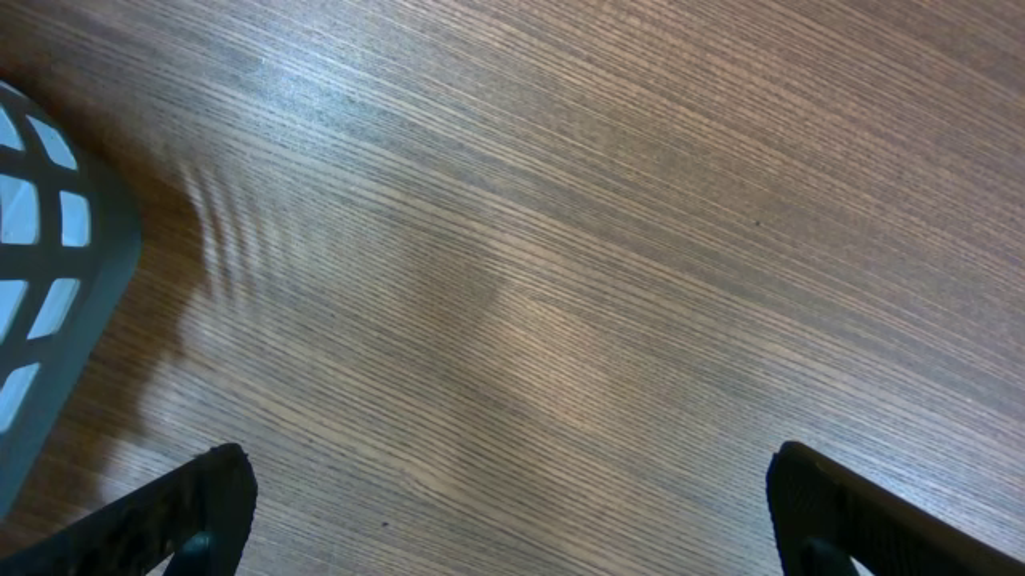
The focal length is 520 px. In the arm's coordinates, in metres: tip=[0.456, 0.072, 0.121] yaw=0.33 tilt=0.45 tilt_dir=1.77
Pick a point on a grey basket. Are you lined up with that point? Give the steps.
Grey basket: pixel (69, 215)
Where the gripper would land: (492, 364)
Offset right in the image ≈ -0.136 m
Offset up in the image ≈ 0.056 m
Image right, in the arm's axes = (cos(yaw), sin(yaw)) = (cos(0.33), sin(0.33)) = (0.946, 0.324)
Image up, in the arm's axes = (-sin(yaw), cos(yaw)) = (-0.324, 0.946)
Move = offset right · image right + offset up · image up = -0.136 · (0.946, 0.324) + 0.056 · (-0.324, 0.946) = (-0.147, 0.009) m
Goal = tip + move = (0.456, 0.072) + (-0.147, 0.009) = (0.309, 0.081) m
Length of the move = √((-0.147)² + 0.009²) = 0.147 m
Lined up (within 0.02 m)? 0.147 ≥ 0.02, so no
